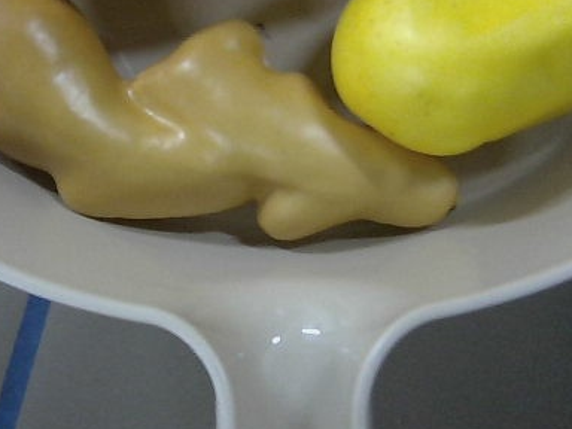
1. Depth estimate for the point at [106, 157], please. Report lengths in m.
It's about 0.163m away.
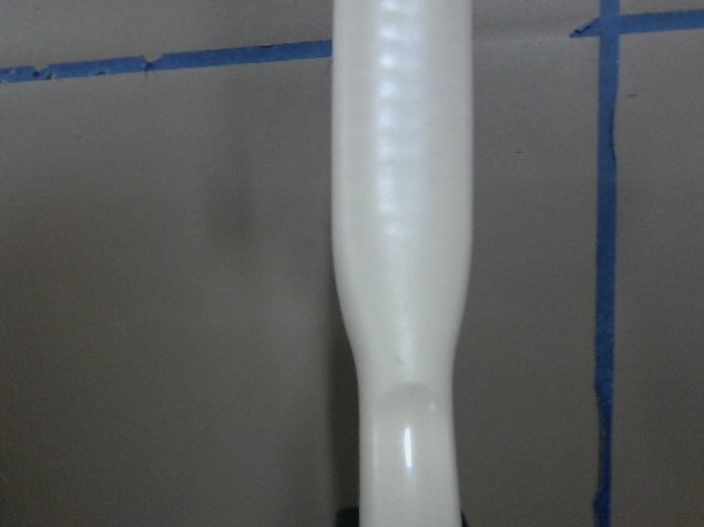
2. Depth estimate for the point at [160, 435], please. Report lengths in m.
It's about 0.329m away.
